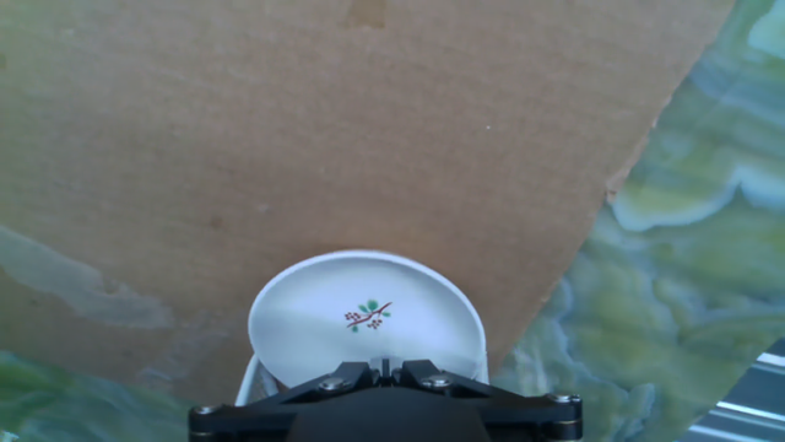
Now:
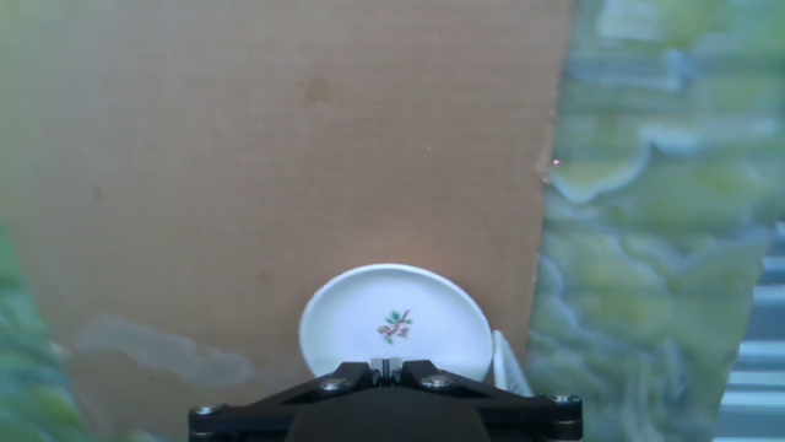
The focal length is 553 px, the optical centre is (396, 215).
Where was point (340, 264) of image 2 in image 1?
[323, 232]
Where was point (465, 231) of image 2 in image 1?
[490, 231]
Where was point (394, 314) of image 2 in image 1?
[371, 304]
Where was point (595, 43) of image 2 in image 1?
[739, 55]
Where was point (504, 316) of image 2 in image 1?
[495, 329]
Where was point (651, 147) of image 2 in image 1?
[737, 191]
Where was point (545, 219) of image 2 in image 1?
[586, 240]
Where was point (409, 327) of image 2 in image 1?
[383, 319]
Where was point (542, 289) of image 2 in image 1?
[547, 310]
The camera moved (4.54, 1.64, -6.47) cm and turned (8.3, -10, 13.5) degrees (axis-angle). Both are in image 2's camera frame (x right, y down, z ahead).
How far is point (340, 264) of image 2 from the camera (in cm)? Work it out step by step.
Match in image 1: (323, 232)
Lens distortion: small
With the camera's turn undone = (323, 232) rotated by (-8.3, 10, -13.5) degrees = (434, 318)
Parallax in x = 434 - 340 = 94 px
Pixels from centre = 434 - 396 = 38 px
Depth = (focal length × move right - pixels from centre × move ahead) / parallax = (553 × 4.54 - 38 × (-6.47)) / 94 = (2510.62 - (-245.86)) / 94 = 2756.48 / 94 = 29.3 cm
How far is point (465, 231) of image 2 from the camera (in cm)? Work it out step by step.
Match in image 1: (490, 231)
Lens distortion: small
With the camera's turn undone = (490, 231) rotated by (-8.3, 10, -13.5) degrees = (605, 278)
Parallax in x = 605 - 465 = 140 px
Pixels from centre = 605 - 396 = 209 px
Depth = (focal length × move right - pixels from centre × move ahead) / parallax = (553 × 4.54 - 209 × (-6.47)) / 140 = (2510.62 - (-1352.23)) / 140 = 3862.85 / 140 = 27.6 cm
